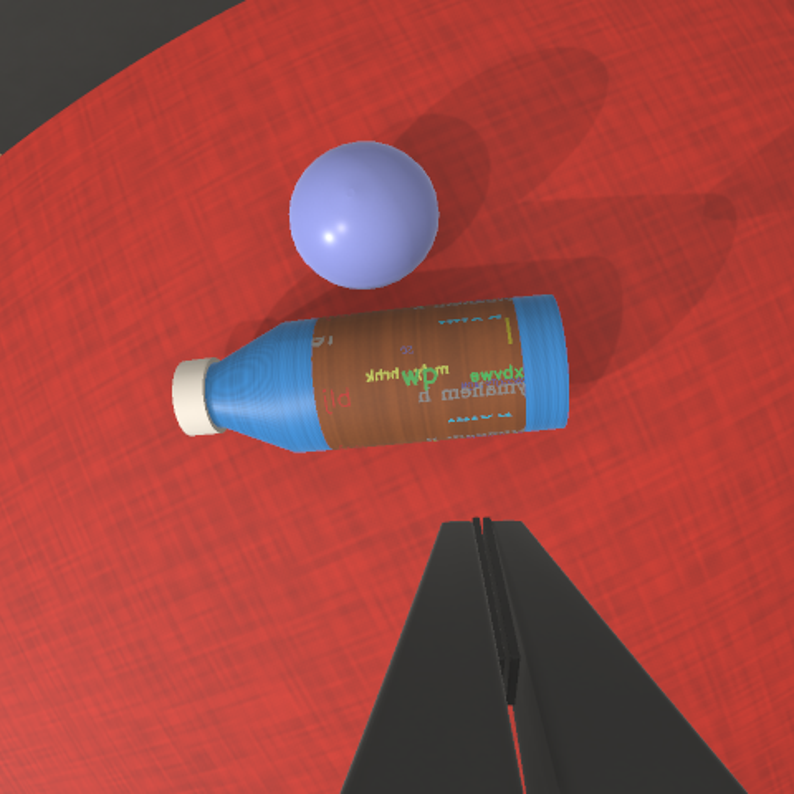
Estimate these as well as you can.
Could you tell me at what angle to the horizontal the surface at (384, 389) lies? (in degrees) 11
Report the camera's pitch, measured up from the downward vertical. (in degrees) 6
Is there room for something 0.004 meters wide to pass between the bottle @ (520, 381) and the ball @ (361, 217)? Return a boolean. true
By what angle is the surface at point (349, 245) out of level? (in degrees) 37
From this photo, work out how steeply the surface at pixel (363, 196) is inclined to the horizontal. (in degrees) 9
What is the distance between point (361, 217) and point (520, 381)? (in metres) 0.076
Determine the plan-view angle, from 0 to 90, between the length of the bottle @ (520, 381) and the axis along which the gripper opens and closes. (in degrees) 6
